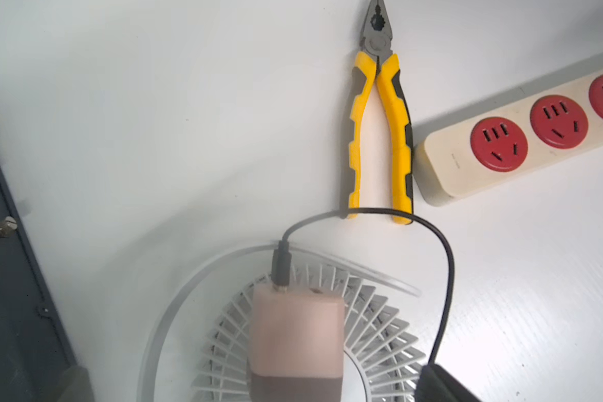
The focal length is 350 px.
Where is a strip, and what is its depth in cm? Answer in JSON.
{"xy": [577, 117], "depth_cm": 23.7}
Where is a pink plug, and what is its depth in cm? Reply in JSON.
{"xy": [294, 335], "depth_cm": 15.1}
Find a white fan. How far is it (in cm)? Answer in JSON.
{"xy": [379, 357], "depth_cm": 18.0}
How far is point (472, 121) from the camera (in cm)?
24.0
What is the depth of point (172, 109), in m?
0.284
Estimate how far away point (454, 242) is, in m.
0.249
